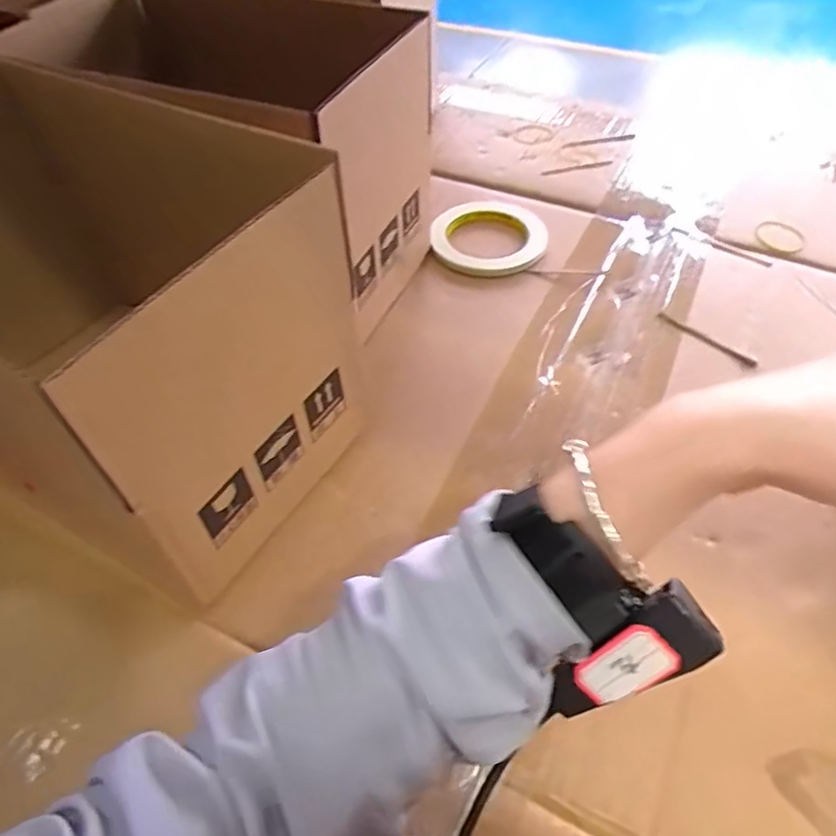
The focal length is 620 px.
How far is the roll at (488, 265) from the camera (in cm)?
60.3
